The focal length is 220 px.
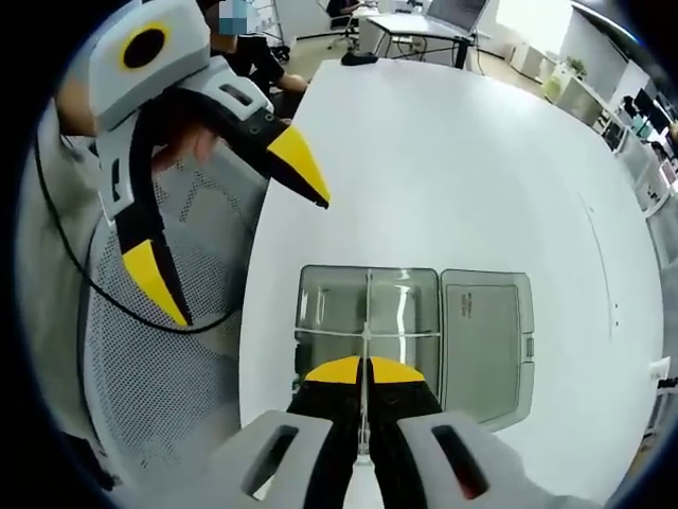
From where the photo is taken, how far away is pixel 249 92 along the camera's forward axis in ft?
0.302

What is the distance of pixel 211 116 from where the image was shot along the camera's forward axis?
0.297 ft

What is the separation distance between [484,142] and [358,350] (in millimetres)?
378

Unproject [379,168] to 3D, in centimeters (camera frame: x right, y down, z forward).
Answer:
(3.4, -12.1, 28.0)

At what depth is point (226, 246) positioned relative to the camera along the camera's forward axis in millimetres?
248

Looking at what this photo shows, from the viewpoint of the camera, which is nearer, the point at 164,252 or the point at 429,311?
the point at 164,252

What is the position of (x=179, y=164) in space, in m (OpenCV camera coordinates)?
(-0.201, -0.109, 0.182)

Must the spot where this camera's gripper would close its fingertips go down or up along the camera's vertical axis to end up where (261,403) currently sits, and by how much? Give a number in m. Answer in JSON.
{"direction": "down", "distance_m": 0.095}

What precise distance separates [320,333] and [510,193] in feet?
1.037

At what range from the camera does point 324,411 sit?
2.43 inches

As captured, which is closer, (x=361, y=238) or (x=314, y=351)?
(x=314, y=351)

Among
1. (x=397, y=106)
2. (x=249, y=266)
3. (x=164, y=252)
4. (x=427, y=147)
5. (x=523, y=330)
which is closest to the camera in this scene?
(x=164, y=252)

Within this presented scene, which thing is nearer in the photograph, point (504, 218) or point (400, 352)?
point (400, 352)

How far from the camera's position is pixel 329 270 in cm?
23.1

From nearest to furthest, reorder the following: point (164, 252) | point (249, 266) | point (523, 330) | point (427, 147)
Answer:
point (164, 252)
point (523, 330)
point (249, 266)
point (427, 147)

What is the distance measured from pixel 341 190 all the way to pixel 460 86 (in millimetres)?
461

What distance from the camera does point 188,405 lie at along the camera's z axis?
0.528 ft

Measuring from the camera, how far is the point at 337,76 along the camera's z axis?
404 mm

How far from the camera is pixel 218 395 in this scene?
0.201 metres

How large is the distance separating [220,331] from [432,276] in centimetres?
24.6

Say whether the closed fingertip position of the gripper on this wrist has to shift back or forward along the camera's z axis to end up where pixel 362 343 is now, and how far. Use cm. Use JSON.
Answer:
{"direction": "forward", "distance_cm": 7.4}

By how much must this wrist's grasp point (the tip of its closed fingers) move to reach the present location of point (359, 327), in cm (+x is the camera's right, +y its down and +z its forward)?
(-0.6, 1.0, 8.1)

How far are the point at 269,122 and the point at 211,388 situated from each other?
0.279 metres

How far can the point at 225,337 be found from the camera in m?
0.230

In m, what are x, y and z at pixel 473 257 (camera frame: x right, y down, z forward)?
(0.136, -0.002, 0.231)

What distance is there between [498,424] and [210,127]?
338mm

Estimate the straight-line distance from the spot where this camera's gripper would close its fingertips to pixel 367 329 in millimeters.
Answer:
81
